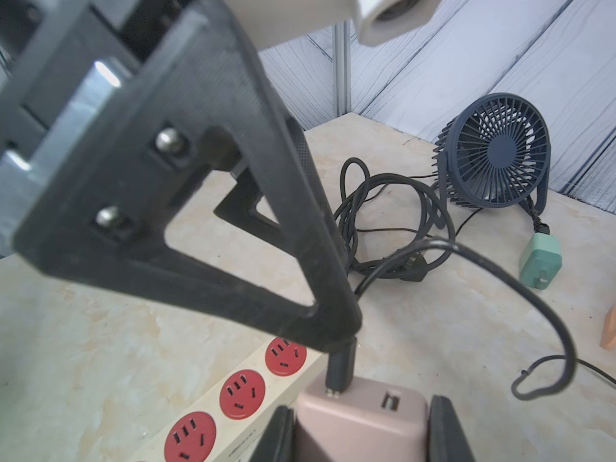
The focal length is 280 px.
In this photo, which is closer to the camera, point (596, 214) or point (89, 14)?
point (89, 14)

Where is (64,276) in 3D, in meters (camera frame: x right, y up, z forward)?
(-0.058, -0.010, 0.072)

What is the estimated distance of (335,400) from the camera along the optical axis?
3.09 inches

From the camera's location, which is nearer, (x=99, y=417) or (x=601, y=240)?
(x=99, y=417)

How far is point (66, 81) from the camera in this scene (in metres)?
0.069

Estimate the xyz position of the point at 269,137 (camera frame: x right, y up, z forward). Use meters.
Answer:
(-0.008, 0.019, 0.065)

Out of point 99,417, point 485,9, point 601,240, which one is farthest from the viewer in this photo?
point 485,9

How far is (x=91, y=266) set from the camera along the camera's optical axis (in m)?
0.072

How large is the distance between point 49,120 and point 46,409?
31.1 cm

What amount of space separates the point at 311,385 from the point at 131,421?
0.244 metres

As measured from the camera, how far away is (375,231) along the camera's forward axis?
37.9 centimetres

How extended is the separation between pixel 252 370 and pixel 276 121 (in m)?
0.216

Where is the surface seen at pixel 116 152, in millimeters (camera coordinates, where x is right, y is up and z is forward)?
(-40, 15, 65)

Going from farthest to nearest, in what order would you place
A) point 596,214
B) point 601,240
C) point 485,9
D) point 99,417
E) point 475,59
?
point 475,59 → point 485,9 → point 596,214 → point 601,240 → point 99,417

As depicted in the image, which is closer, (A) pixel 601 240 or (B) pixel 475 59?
(A) pixel 601 240

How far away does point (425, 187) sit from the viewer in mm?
323

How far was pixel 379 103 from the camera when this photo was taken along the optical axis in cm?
61.7

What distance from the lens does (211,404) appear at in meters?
0.220

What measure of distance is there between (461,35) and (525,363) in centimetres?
45.7

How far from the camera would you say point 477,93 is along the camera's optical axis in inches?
18.05

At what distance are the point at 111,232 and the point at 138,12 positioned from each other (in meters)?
0.045

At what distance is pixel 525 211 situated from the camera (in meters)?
0.369
